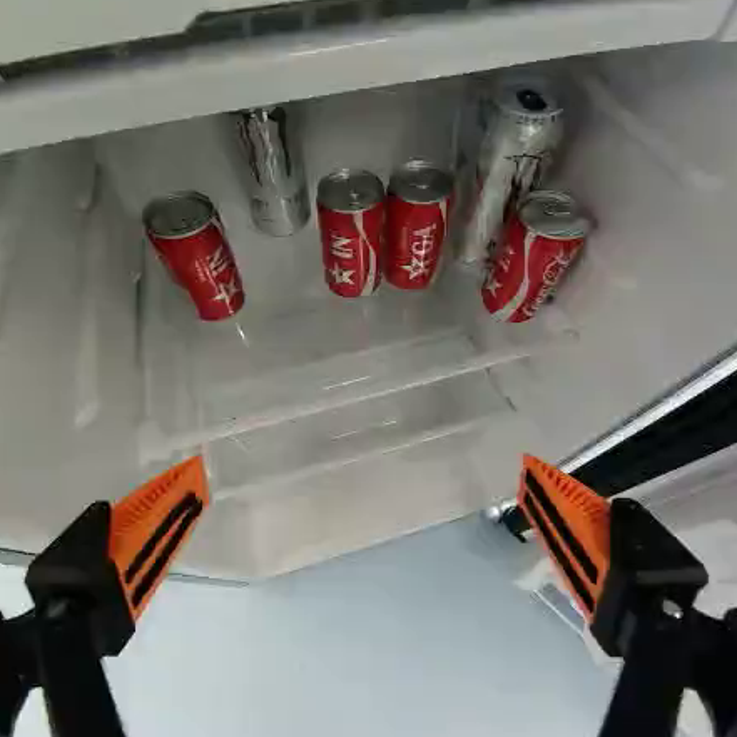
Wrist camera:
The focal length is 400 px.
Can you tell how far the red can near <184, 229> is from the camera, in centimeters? 30.3
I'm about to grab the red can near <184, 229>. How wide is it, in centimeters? 4.9
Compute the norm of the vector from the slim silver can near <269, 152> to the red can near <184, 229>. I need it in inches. 4.7
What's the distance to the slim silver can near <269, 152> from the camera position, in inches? 14.1
